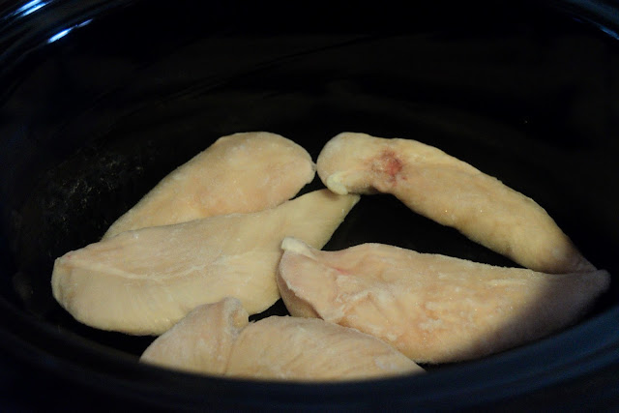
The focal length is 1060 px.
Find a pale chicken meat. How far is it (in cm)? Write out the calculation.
Pixel: (433, 299)
Endpoints: (277, 279), (584, 313)
Size in the image = sqrt((584 - 277)^2 + (313 - 279)^2) = 309 px
Physical size: about 16.0 cm
Depth = focal length * physical size / size in the image = 1060 * 16.0 / 309 = 54.9 cm
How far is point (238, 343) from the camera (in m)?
0.501
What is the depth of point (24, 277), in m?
0.582
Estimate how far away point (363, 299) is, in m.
0.546
